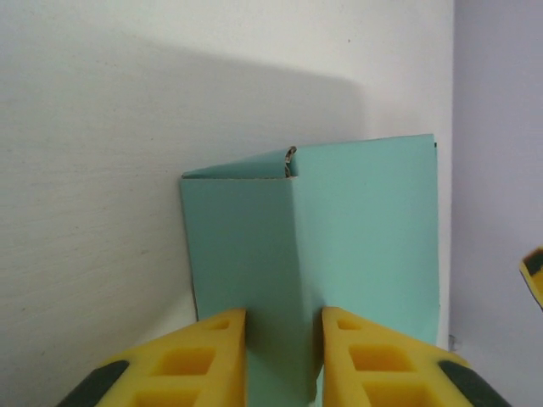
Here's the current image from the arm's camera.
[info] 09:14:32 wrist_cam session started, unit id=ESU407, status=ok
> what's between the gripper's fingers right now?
a teal cardboard box is between the fingers, and they look to be touching it or very close to it.
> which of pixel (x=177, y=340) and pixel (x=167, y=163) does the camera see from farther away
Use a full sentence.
Seen from the camera, of pixel (x=177, y=340) and pixel (x=167, y=163) the further one is pixel (x=167, y=163).
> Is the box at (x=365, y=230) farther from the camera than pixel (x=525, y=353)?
No
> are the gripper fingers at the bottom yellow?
yes, they're yellow with dark parts at the outer ends.
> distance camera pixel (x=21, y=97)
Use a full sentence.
The estimated depth of pixel (x=21, y=97) from the camera is 6.9cm.
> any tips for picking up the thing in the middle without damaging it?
grip it gently, since the thin cardboard could crush or crease if squeezed too hard.
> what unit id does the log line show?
ESU407
